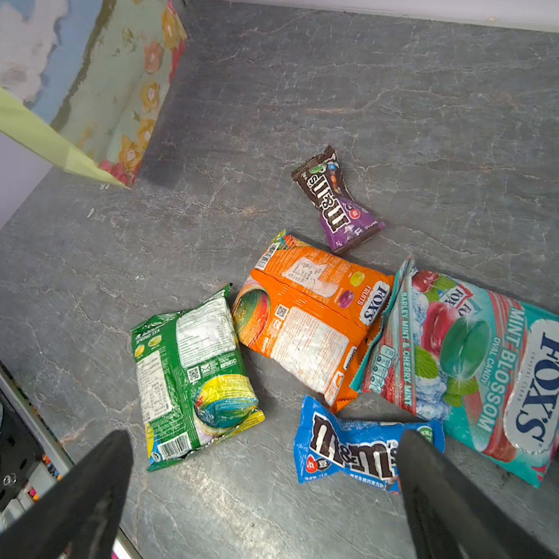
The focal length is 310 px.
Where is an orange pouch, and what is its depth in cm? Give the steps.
Pixel: (309, 305)
Opposite edges: (240, 292), (368, 346)
Apparent size = sqrt((368 - 240)^2 + (346 - 292)^2) = 139 px
Physical size ≈ 13.8 cm
Distance from the camera = focal length * physical size / apparent size = 310 * 13.8 / 139 = 30.8 cm
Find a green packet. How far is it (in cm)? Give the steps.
Pixel: (197, 394)
Opposite edges: (139, 390), (243, 364)
Apparent size = sqrt((243 - 139)^2 + (390 - 364)^2) = 107 px
Physical size ≈ 11.4 cm
Distance from the camera = focal length * physical size / apparent size = 310 * 11.4 / 107 = 33.0 cm
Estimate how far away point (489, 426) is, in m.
0.238
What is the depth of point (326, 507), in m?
0.269
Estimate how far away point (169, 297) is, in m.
0.395
